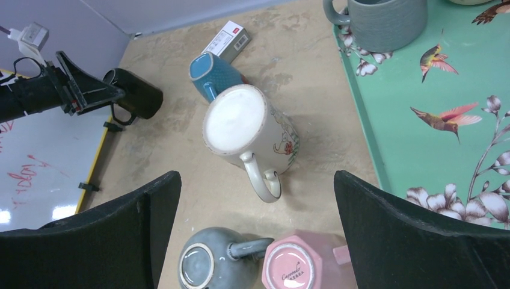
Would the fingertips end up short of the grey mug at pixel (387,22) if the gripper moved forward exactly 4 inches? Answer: yes
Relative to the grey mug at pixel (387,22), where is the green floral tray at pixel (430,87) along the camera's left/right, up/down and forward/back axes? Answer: right: 2.2 inches / down: 3.3 inches / forward: 0.0 inches
